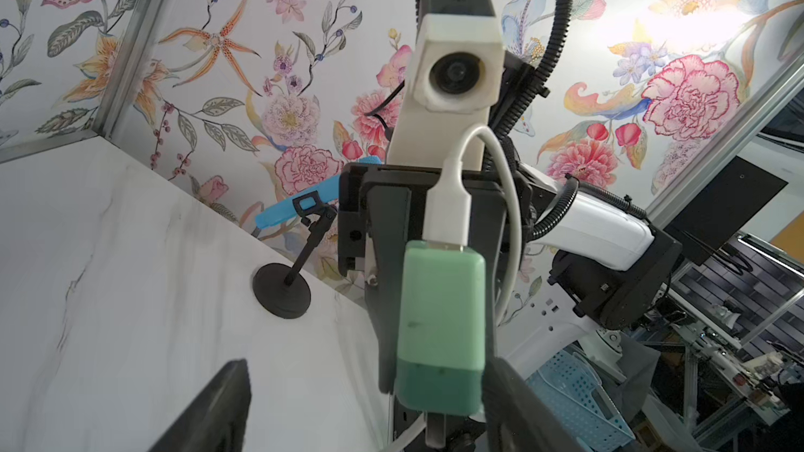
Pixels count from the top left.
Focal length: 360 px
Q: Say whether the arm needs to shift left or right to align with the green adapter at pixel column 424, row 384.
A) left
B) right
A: B
